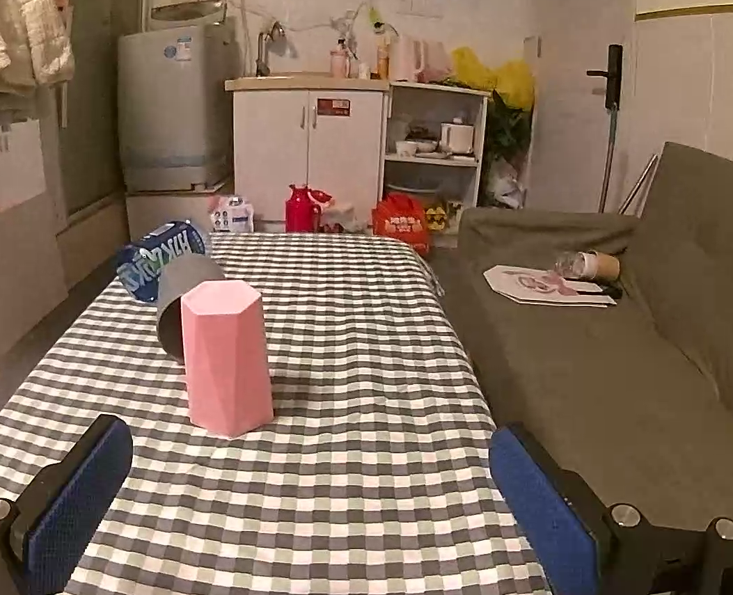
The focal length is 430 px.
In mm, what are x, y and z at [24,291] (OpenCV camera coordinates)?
(-1173, -21, 1136)

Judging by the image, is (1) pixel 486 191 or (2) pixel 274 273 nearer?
(2) pixel 274 273

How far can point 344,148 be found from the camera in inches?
74.65

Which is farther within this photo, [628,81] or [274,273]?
[628,81]

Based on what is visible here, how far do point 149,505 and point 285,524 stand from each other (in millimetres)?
85

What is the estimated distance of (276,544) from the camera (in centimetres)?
20.7

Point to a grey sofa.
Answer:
[696, 351]

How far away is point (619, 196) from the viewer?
1.313 m

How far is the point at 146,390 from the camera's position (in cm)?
30.9

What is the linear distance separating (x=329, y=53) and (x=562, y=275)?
1.506 m

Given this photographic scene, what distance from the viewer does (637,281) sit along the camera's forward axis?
3.339 feet

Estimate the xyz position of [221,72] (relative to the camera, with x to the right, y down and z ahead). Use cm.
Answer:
(-67.9, -110.5, 179.6)

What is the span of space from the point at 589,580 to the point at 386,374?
0.991 feet

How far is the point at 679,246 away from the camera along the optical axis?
0.855 metres

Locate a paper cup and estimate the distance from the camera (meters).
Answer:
(602, 266), 1.074 meters

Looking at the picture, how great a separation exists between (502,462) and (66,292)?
5.878 feet

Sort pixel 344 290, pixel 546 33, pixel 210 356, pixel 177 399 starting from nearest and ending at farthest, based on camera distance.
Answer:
1. pixel 210 356
2. pixel 177 399
3. pixel 344 290
4. pixel 546 33

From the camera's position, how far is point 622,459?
53.2 centimetres

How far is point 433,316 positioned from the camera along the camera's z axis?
45.3cm
